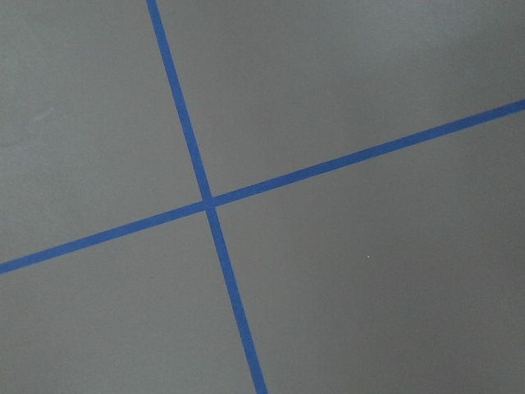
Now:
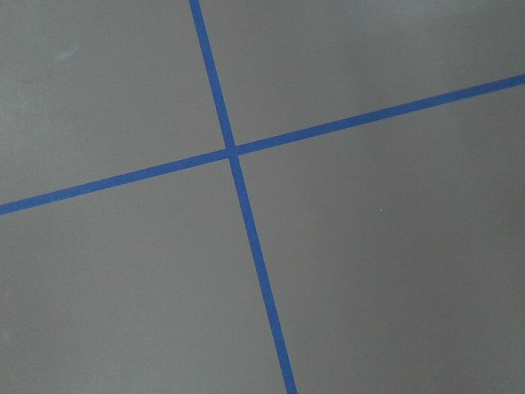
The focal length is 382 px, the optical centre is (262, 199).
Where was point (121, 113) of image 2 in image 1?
[95, 170]
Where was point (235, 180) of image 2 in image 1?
[213, 234]
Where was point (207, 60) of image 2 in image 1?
[181, 109]
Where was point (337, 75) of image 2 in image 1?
[318, 114]
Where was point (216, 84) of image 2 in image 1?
[191, 134]
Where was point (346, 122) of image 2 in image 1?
[332, 164]
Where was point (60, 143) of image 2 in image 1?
[35, 205]
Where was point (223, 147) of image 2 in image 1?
[199, 199]
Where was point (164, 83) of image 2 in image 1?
[137, 136]
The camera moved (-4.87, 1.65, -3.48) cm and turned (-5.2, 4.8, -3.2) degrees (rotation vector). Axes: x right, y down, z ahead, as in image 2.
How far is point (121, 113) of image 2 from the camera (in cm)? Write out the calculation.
Same point in image 1: (95, 170)
Lens distortion: small
Without the rotation = (95, 170) rotated by (5.2, -4.8, 3.2) degrees = (56, 122)
Shift in x = 56 - 121 = -65 px
Pixels from centre = 56 - 262 = -206 px
Depth = (focal length * move right - pixels from centre * move ahead) / shift = (382 * (-4.87) - (-206) * (-3.48)) / (-65) = (-1860.34 - 716.88) / (-65) = -2577.22 / (-65) = 39.6 cm
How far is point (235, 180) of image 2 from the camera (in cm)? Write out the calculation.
Same point in image 1: (213, 234)
Lens distortion: small
Without the rotation = (213, 234) rotated by (5.2, -4.8, 3.2) degrees = (179, 196)
Shift in x = 179 - 235 = -56 px
Pixels from centre = 179 - 262 = -83 px
Depth = (focal length * move right - pixels from centre * move ahead) / shift = (382 * (-4.87) - (-83) * (-3.48)) / (-56) = (-1860.34 - 288.84) / (-56) = -2149.18 / (-56) = 38.4 cm
